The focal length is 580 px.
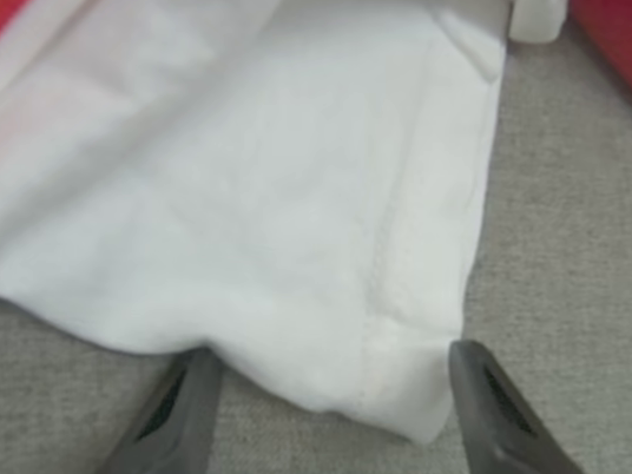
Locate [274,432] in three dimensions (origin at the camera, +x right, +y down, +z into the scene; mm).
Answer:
(-7, 34, 98)

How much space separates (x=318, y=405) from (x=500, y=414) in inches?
1.29

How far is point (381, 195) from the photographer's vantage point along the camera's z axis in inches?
4.51

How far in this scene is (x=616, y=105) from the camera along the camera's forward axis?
166mm

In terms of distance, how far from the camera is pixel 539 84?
151mm

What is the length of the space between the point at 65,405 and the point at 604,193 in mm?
137

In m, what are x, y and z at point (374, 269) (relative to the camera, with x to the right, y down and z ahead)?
(0.011, 0.006, 0.110)

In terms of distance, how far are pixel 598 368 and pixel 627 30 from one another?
97 millimetres

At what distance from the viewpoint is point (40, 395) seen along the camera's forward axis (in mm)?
84

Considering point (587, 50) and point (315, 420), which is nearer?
point (315, 420)

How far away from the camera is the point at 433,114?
0.125 metres

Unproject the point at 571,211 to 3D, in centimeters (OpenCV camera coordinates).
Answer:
(6.4, -0.6, 14.4)

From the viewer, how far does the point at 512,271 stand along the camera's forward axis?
12.9 cm

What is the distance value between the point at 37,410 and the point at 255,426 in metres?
0.034

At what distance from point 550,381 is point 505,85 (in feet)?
0.231

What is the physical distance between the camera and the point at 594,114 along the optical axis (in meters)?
0.160

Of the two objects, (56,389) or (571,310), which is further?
(571,310)

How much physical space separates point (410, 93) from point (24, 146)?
75mm

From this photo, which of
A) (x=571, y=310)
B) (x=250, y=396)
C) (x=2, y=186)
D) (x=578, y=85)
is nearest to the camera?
(x=2, y=186)

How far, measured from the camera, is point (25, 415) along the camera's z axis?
0.082 metres

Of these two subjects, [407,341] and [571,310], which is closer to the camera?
[407,341]

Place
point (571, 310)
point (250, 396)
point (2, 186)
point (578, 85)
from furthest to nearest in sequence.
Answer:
1. point (578, 85)
2. point (571, 310)
3. point (250, 396)
4. point (2, 186)

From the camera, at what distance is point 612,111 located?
6.48 inches
